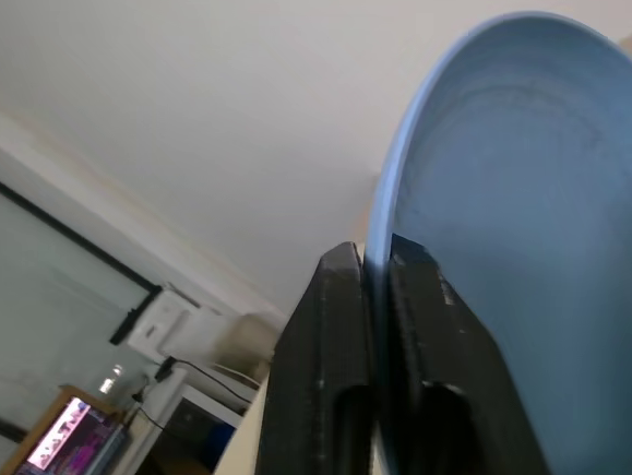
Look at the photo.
the surface at (x=586, y=257) distance from viewpoint: 16.2 cm
distance to the surface at (x=608, y=212) minus distance to the surface at (x=470, y=273): 3.9 cm
straight-line distance the surface at (x=569, y=56) to the surface at (x=586, y=257): 7.4 cm
how much farther the surface at (x=569, y=56) is than the surface at (x=313, y=278): 6.8 cm
